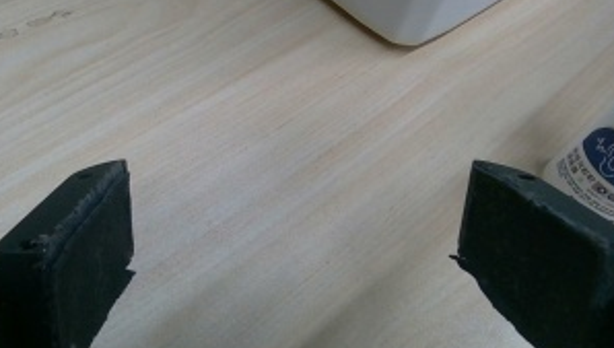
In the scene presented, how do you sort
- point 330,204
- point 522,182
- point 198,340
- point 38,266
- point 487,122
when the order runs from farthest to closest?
point 487,122, point 330,204, point 198,340, point 522,182, point 38,266

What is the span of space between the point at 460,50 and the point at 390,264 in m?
0.108

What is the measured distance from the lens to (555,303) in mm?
78

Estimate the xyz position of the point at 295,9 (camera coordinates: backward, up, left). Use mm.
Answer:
(-199, 74, 5)

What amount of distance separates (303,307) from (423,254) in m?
0.042

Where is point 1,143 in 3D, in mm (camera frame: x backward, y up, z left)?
(-141, 10, 104)

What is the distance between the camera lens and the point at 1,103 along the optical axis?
14.9 centimetres

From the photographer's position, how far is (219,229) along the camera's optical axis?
13.9 cm

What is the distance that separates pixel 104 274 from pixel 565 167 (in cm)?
14.4

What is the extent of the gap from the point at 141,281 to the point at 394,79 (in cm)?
12.3

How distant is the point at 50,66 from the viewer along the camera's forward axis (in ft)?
0.527

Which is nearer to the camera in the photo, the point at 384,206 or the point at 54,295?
the point at 54,295

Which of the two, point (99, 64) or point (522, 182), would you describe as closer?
point (522, 182)

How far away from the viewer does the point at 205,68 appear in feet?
0.565

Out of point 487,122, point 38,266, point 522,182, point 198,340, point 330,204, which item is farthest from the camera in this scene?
point 487,122

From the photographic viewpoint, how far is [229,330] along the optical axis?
124 mm

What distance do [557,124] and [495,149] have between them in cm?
3.2

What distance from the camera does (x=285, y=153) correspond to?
15.8 centimetres

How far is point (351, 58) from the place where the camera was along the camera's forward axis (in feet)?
0.614

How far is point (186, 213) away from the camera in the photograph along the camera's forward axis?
140 mm

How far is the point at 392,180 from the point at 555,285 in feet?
0.274

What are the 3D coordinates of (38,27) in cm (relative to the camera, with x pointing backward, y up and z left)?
(-17.0, 6.0, 11.1)
